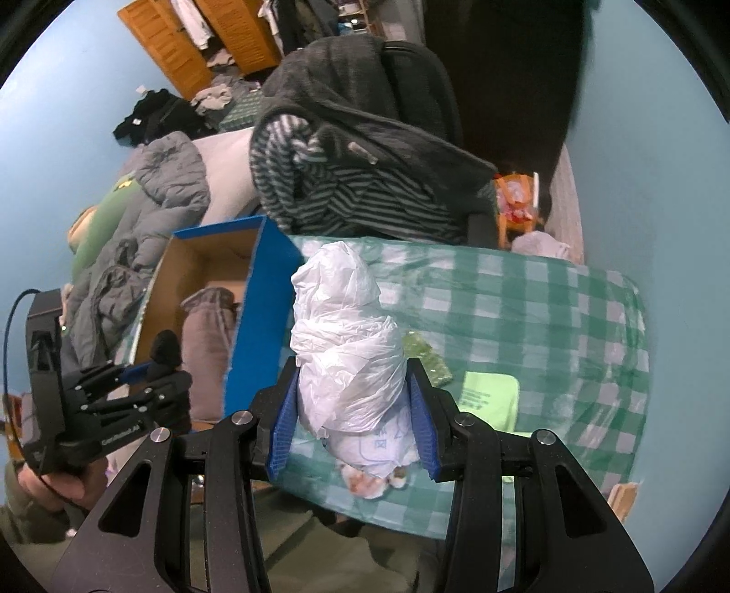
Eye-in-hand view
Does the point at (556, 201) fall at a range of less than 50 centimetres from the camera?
No
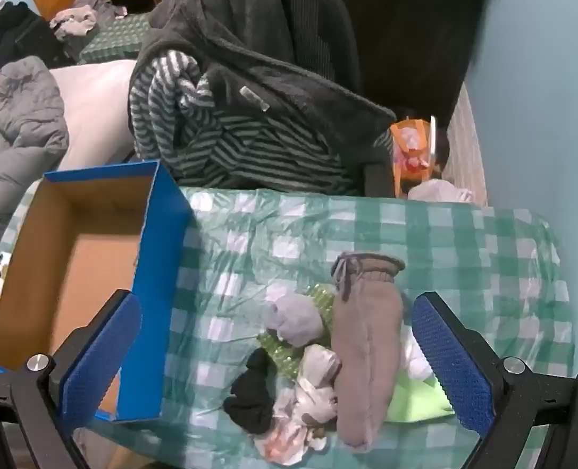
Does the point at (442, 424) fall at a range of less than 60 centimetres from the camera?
Yes
